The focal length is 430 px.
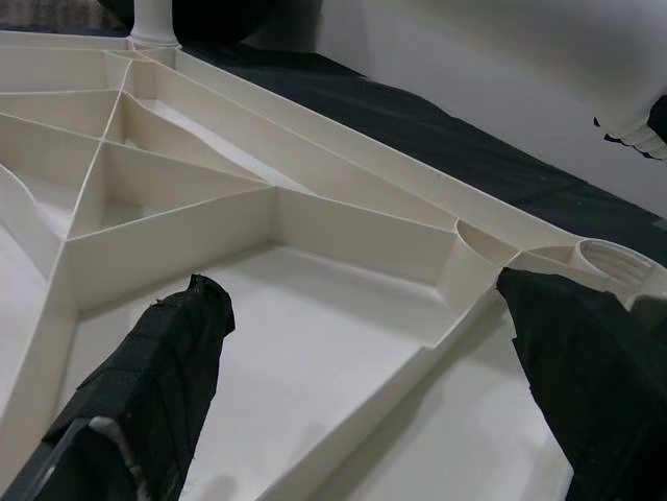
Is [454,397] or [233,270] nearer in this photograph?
[454,397]

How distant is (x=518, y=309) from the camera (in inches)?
3.75

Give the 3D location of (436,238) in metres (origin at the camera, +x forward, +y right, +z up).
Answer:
(0.223, 0.053, 0.007)

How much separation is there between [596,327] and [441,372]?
113mm

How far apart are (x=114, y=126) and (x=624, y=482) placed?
1.025 feet

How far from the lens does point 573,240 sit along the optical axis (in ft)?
0.751

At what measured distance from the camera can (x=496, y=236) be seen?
22.7 cm

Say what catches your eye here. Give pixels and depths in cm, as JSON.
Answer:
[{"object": "empty corner socket", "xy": [610, 261], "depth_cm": 22.3}]

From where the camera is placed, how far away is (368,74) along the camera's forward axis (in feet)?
2.562

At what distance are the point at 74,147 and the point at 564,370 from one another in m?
0.246

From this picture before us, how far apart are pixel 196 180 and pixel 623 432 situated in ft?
0.706

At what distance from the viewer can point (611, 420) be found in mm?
66

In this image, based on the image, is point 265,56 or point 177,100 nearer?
point 177,100

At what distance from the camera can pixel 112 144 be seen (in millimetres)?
224

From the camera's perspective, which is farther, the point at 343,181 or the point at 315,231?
the point at 343,181

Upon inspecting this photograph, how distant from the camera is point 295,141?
31.0cm

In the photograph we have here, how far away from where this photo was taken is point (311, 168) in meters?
0.302

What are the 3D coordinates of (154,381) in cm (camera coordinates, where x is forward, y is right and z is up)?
(6.5, -2.8, -2.0)
